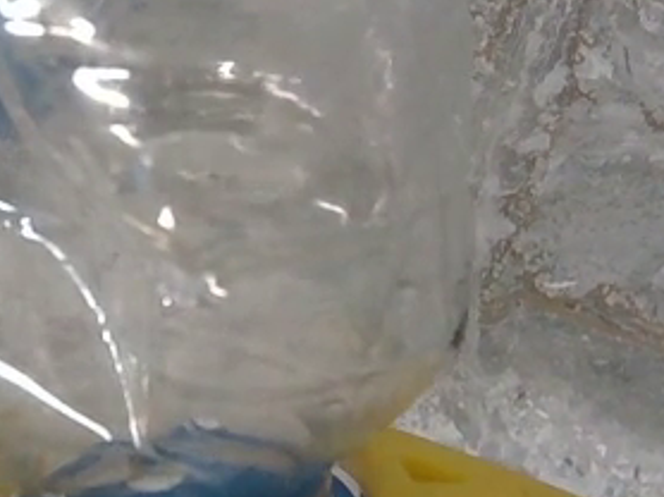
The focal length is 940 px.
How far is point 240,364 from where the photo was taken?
0.205 feet

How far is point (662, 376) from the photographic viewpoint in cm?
30.7

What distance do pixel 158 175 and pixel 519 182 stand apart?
0.926ft

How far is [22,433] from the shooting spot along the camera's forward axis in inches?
2.42

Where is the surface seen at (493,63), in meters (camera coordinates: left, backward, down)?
(-0.057, -0.345, -0.067)

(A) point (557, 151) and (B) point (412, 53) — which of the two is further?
(A) point (557, 151)

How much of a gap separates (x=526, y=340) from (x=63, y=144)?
0.271 meters

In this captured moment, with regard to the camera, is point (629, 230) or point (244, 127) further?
point (629, 230)

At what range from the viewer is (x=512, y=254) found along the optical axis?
1.061ft

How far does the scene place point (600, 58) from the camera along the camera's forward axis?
0.340m

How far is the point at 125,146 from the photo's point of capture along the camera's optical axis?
57mm

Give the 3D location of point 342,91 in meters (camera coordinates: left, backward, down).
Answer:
(-0.001, -0.063, -0.011)

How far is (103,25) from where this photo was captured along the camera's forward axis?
0.055 metres

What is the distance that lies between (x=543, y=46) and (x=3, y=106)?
310 mm

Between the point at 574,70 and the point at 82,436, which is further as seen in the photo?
the point at 574,70

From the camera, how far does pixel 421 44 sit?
2.67 inches
